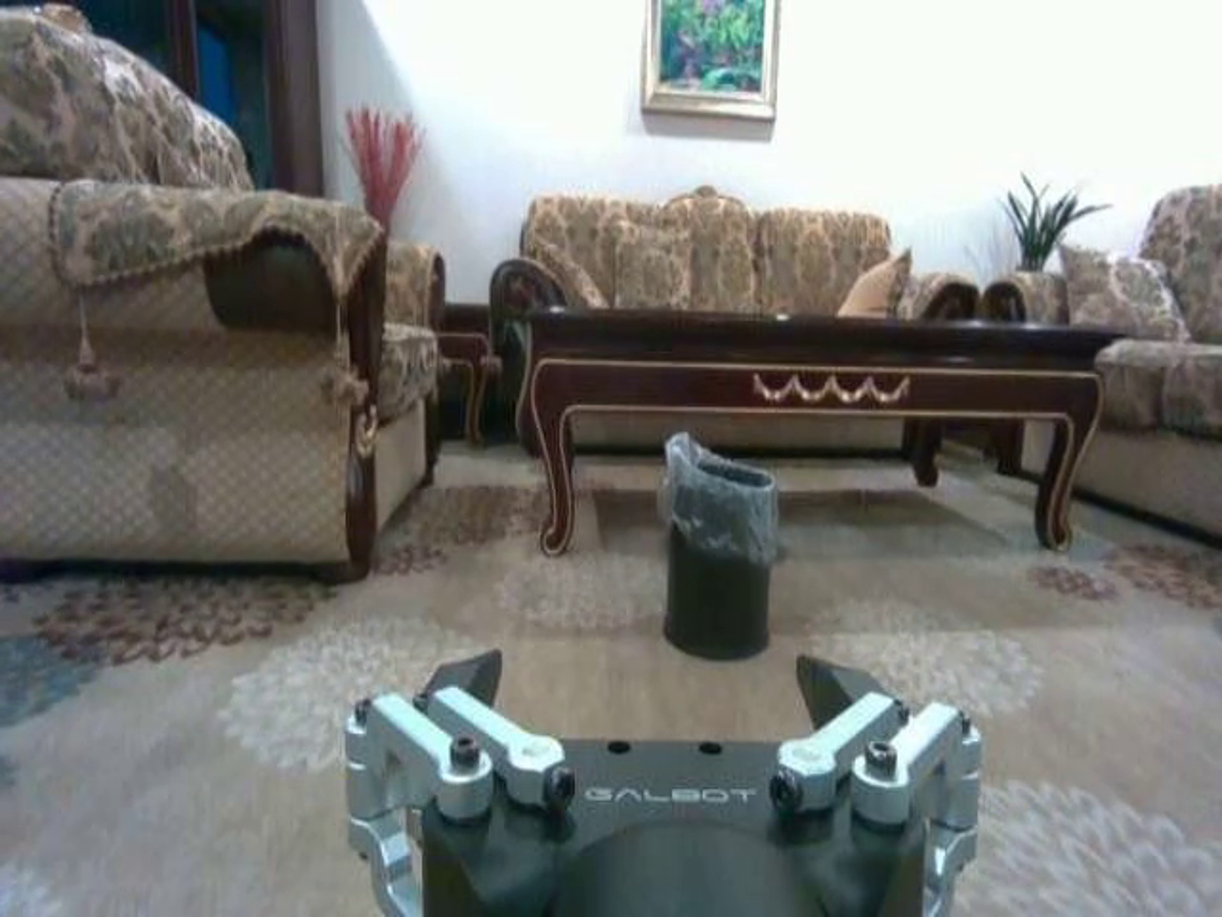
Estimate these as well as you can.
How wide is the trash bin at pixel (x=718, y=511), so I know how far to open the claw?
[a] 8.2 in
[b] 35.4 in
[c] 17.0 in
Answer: [a] 8.2 in
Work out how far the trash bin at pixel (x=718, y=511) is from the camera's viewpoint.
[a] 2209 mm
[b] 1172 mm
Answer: [b] 1172 mm
